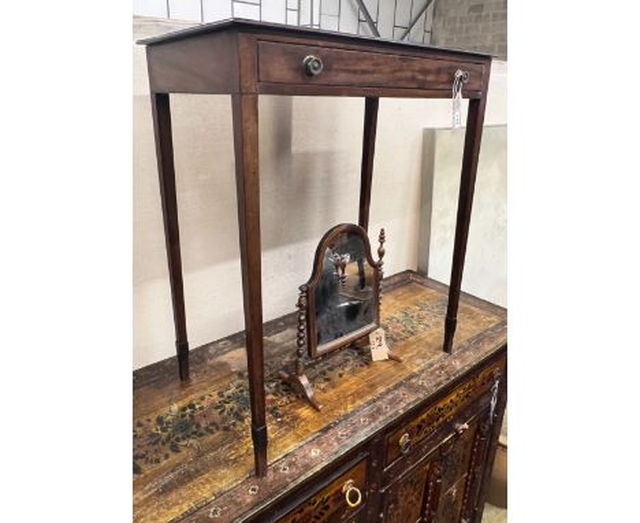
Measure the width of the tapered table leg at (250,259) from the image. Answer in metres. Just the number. 0.028
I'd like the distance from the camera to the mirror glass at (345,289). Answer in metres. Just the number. 1.523
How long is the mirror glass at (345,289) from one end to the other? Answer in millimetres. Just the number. 249
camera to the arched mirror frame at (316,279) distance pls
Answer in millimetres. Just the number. 1416
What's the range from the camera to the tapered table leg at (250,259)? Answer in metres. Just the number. 1.116
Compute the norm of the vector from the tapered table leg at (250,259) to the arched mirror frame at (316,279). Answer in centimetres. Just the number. 32.3
